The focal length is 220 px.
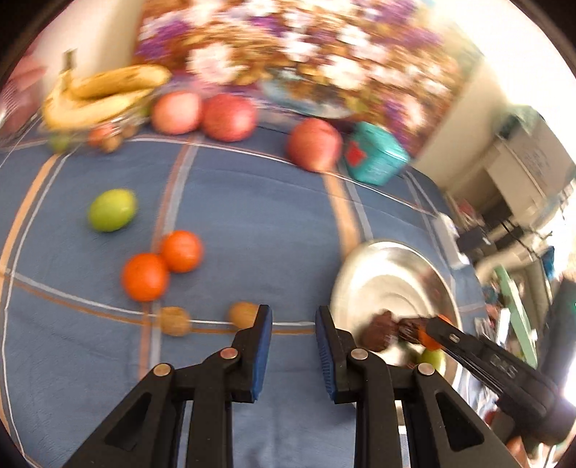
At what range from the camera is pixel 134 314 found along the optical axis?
0.477 ft

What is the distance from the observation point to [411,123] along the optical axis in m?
0.355

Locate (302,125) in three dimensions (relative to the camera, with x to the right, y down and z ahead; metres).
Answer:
(0.020, -0.154, 0.289)

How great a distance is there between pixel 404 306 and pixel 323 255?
0.137 meters

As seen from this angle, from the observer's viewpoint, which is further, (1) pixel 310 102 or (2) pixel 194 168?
(1) pixel 310 102

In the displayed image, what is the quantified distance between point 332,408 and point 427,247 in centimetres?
31.1

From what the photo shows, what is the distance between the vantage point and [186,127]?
263 millimetres

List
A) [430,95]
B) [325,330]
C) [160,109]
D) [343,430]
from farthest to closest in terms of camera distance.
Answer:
[430,95] > [160,109] > [343,430] > [325,330]

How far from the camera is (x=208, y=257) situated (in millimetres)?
199

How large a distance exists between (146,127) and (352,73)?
0.331 metres

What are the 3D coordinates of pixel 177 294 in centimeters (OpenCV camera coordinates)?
(-9.5, 5.1, 17.0)

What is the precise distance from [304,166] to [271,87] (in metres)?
0.148

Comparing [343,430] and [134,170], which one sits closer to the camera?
[343,430]

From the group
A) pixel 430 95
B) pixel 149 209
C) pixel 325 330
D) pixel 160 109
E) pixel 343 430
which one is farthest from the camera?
pixel 430 95

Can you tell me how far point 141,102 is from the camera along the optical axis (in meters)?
0.214

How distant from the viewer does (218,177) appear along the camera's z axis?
250 mm

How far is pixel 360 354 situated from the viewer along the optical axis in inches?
2.80

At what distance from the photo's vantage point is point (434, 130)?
36.4 centimetres

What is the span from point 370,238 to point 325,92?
248 millimetres

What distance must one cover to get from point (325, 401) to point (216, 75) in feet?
1.448

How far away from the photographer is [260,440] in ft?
0.403

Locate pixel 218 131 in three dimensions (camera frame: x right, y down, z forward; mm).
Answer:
(-94, -142, 272)

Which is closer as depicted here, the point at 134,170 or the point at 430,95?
the point at 134,170
